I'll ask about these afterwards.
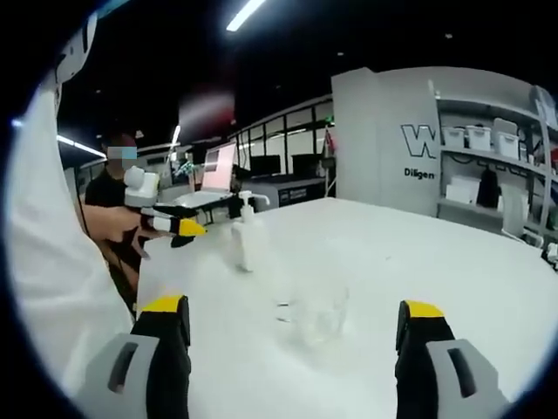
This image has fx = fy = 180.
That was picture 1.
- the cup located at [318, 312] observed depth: 29.6 cm
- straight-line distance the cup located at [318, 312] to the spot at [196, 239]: 54.1 cm
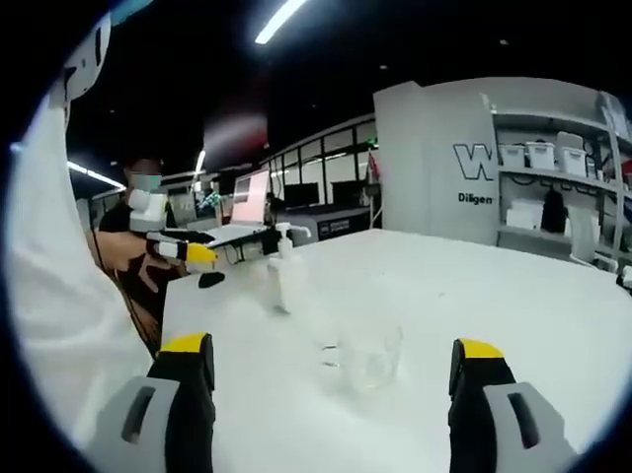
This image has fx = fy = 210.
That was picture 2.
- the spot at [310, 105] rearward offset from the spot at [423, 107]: 104.9 cm
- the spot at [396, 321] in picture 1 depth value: 24.3 cm
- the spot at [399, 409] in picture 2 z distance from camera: 18.6 cm
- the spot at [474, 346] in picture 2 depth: 7.8 cm
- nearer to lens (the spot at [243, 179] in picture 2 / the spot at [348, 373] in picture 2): the spot at [348, 373] in picture 2
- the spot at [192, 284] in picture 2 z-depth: 59.8 cm
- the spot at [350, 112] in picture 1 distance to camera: 247.4 cm
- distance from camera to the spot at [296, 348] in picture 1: 22.3 cm
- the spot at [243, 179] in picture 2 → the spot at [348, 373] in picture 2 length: 97.7 cm
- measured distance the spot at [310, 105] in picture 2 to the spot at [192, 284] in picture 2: 374.8 cm
